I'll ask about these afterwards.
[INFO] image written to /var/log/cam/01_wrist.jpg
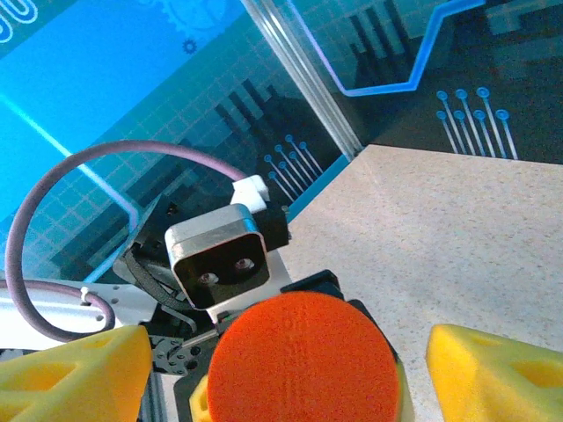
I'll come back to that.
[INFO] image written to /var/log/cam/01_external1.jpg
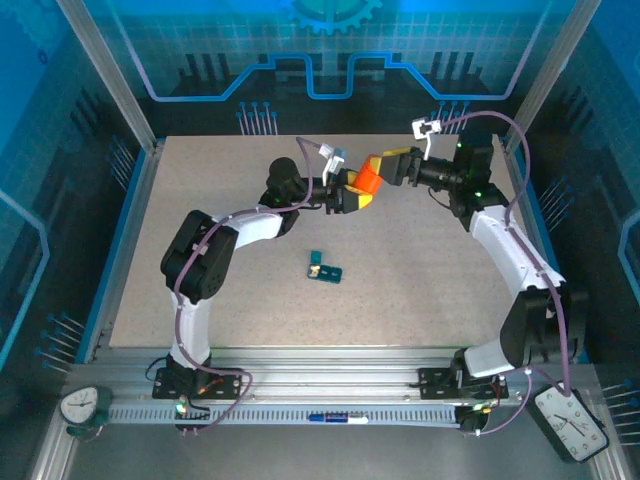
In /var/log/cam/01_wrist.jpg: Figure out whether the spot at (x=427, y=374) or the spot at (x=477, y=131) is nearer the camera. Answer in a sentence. Checking the spot at (x=477, y=131) against the spot at (x=427, y=374), the one with less depth is the spot at (x=427, y=374).
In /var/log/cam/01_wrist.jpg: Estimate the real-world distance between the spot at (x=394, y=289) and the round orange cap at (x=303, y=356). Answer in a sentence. Going straight from the spot at (x=394, y=289) to the round orange cap at (x=303, y=356) covers 0.452 m.
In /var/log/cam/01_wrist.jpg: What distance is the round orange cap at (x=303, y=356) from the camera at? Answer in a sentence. Along the camera's viewing axis, the round orange cap at (x=303, y=356) is 0.089 m out.
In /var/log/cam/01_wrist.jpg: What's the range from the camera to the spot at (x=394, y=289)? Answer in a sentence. The spot at (x=394, y=289) is at a depth of 0.505 m.
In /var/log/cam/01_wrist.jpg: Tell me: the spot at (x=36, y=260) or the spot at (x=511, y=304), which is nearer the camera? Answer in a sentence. Of the spot at (x=36, y=260) and the spot at (x=511, y=304), the camera is closer to the spot at (x=511, y=304).
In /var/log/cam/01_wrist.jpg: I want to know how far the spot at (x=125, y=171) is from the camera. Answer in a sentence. The depth of the spot at (x=125, y=171) is 0.721 m.
